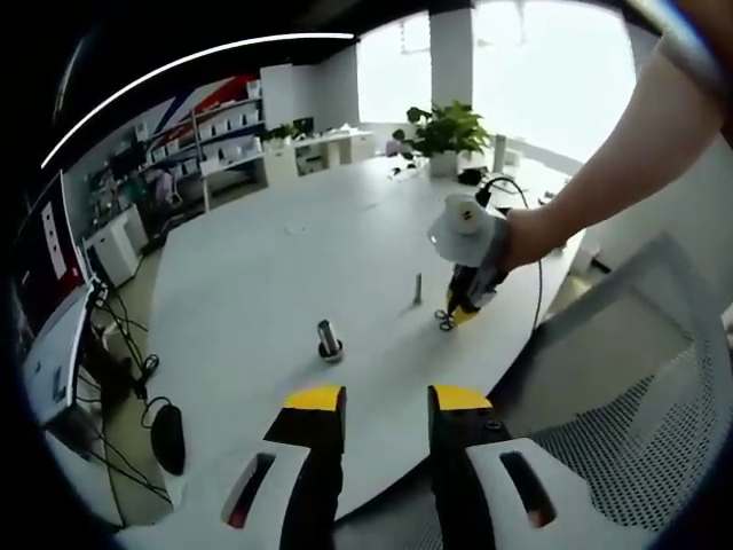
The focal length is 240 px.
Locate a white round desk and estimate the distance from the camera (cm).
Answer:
(263,264), 51.1 cm

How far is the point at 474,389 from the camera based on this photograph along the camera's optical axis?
27.8 cm

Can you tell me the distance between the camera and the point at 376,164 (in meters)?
1.23

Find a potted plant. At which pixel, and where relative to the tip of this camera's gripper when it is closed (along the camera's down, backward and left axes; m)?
[444, 132], offset (-0.644, -0.701, -0.251)

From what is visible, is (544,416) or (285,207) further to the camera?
(285,207)

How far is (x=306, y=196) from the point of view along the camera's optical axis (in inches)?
33.89

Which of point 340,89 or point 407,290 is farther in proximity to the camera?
point 340,89

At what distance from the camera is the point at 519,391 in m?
0.27

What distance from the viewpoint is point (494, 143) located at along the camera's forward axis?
105.5 cm

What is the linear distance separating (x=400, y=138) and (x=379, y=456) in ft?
3.49

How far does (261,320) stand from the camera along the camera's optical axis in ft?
1.24

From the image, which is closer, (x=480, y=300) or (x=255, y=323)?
(x=480, y=300)

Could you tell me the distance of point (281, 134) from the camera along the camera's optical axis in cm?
261.4

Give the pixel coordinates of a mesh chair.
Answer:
(641, 378)

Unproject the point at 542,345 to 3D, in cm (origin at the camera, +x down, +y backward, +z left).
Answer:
(10.3, -31.4, -25.1)

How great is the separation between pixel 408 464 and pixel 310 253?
46.0cm

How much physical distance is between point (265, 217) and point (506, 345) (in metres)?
0.78

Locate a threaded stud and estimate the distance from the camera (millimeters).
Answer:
(417,291), 385 millimeters

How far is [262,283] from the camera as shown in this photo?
0.46 m

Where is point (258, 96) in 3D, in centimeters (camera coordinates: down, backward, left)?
(-363.4, -330.6, 248.3)

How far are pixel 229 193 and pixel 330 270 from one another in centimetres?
439.3
